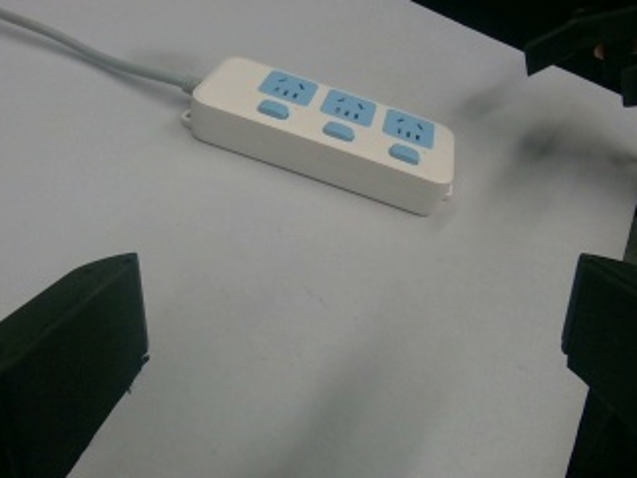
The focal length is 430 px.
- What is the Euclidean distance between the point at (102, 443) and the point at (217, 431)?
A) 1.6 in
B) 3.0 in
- A)
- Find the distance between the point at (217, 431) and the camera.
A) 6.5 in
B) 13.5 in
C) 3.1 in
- A)
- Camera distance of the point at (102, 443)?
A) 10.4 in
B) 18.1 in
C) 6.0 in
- C)
